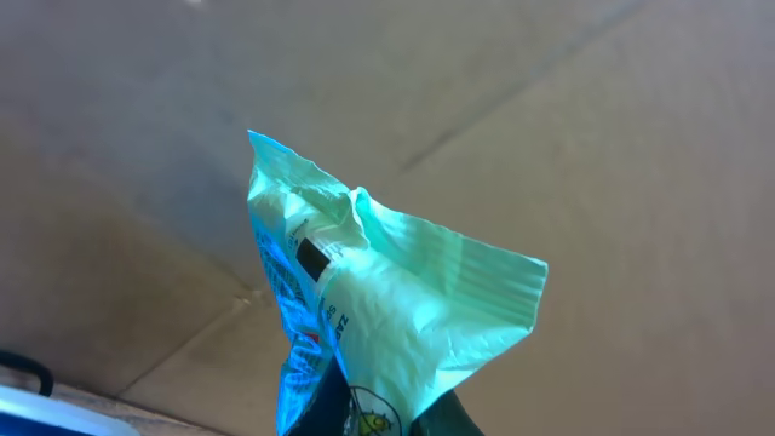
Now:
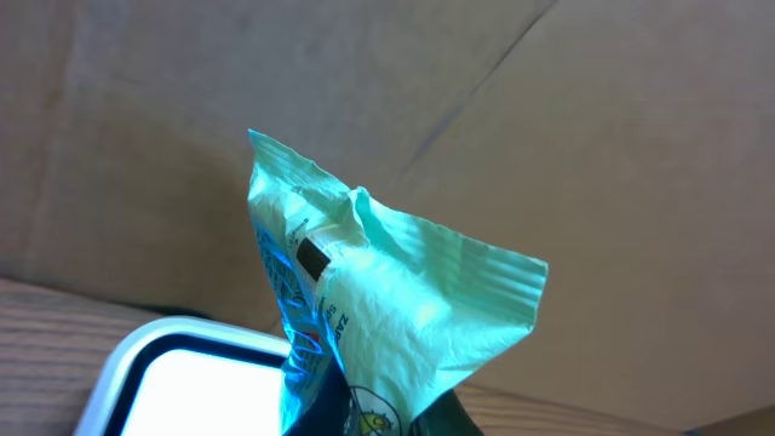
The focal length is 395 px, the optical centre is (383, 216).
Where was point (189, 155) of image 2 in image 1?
[62, 192]
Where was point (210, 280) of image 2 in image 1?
[62, 328]
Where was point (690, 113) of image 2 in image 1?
[580, 246]
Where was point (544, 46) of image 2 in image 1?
[455, 162]
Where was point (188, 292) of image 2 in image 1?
[31, 338]
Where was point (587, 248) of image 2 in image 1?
hidden
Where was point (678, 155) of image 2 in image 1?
[568, 280]
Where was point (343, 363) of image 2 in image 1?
on the gripper
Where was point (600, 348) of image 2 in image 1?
out of view
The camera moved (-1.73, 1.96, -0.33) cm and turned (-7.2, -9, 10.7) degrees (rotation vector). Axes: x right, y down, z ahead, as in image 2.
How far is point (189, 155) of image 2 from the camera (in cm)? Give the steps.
In image 1: (62, 192)
Lens distortion: small
Without the rotation = (62, 192) rotated by (7.2, 9, -10.7) degrees = (149, 196)
Parallax in y = 196 − 155 = 41 px
Pixels from centre = 196 − 216 = -20 px
Depth = (focal length × move down − pixels from centre × move ahead) ÷ parallax = (395 × 1.96 − (-20) × (-0.33)) ÷ 41 = (774.2 − 6.6) ÷ 41 = 767.6 ÷ 41 = 18.7 cm
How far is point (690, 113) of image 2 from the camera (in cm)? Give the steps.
In image 1: (580, 246)
Lens distortion: small
Without the rotation = (580, 246) rotated by (7.2, 9, -10.7) degrees = (663, 150)
Parallax in y = 150 − 113 = 37 px
Pixels from centre = 150 − 216 = -66 px
Depth = (focal length × move down − pixels from centre × move ahead) ÷ parallax = (395 × 1.96 − (-66) × (-0.33)) ÷ 37 = (774.2 − 21.78) ÷ 37 = 752.42 ÷ 37 = 20.3 cm
